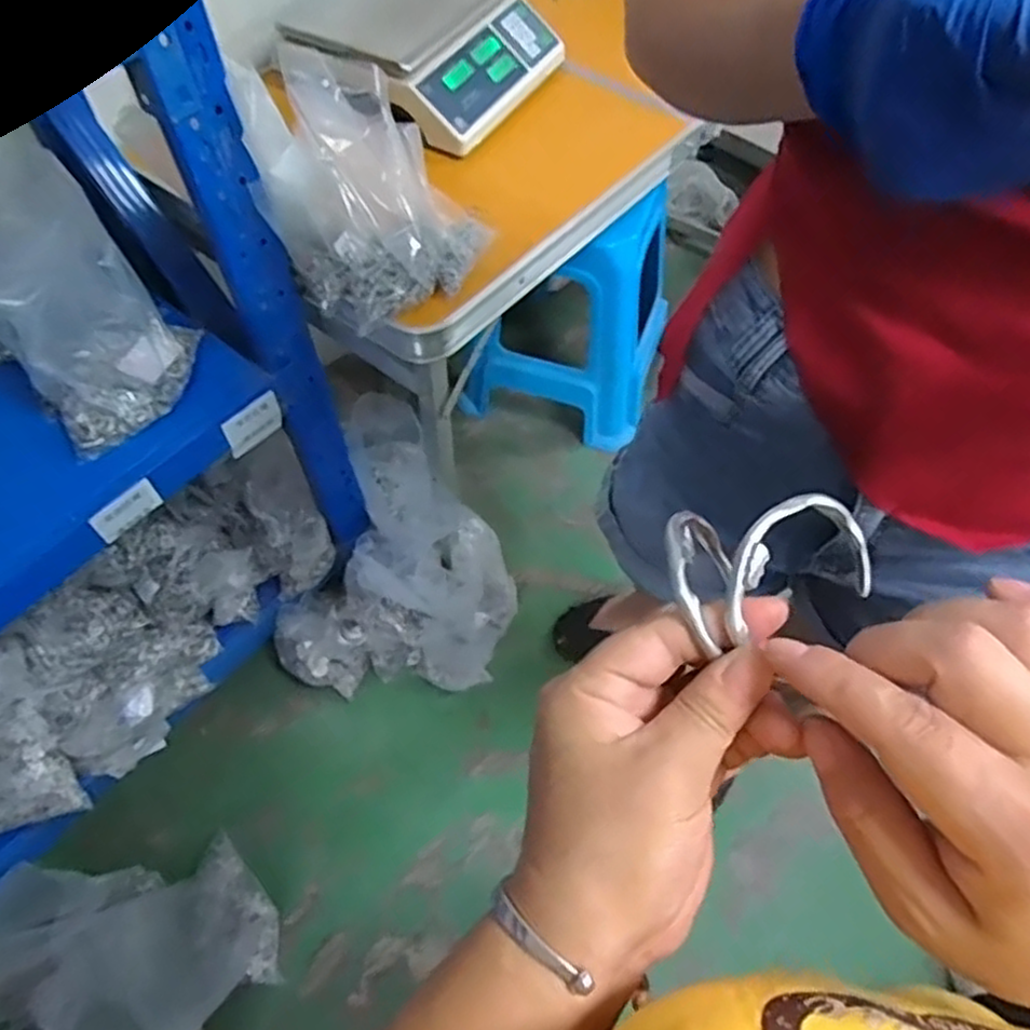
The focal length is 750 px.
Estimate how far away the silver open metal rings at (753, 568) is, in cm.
25.6
